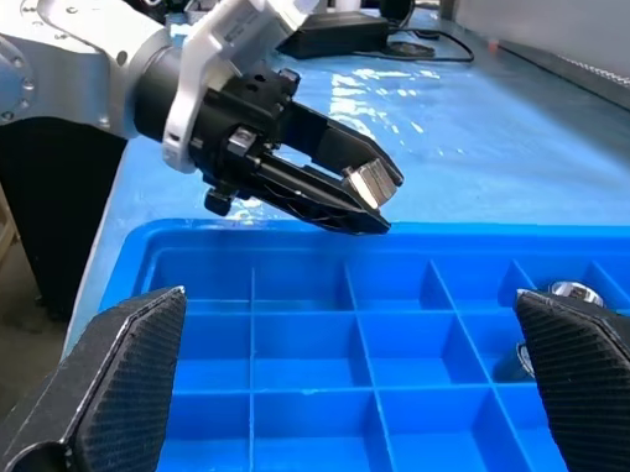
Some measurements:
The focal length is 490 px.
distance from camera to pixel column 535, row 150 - 554 mm
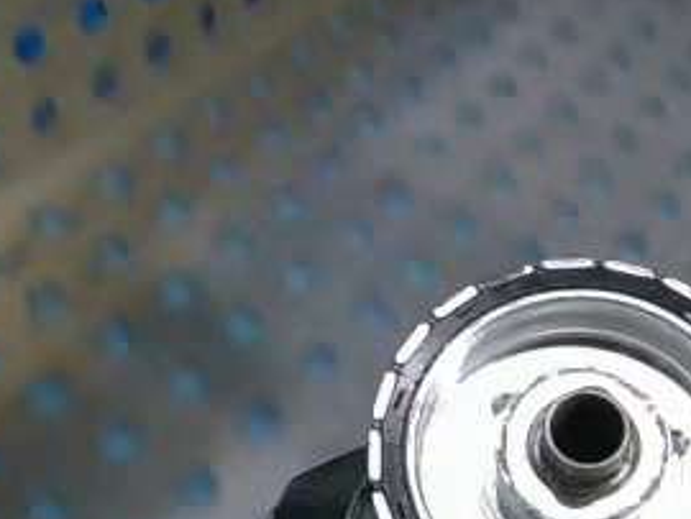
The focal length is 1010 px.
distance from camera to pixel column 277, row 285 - 179 mm
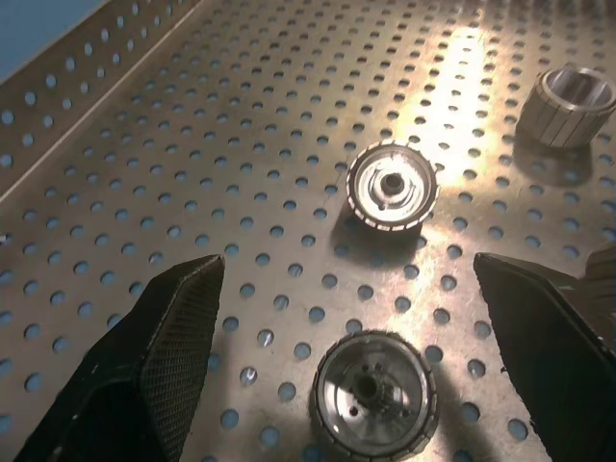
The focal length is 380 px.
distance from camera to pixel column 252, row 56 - 254 mm
